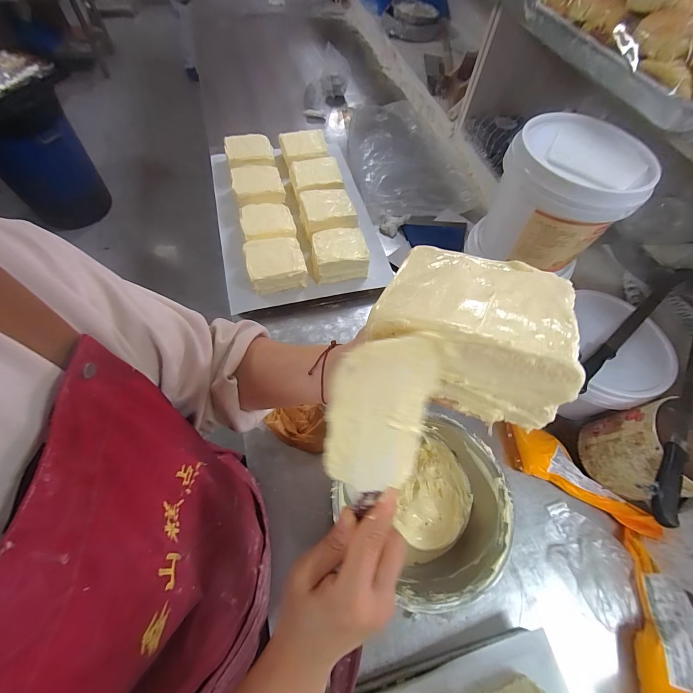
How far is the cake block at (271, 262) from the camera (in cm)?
75.6
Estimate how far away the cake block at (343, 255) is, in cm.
78.4
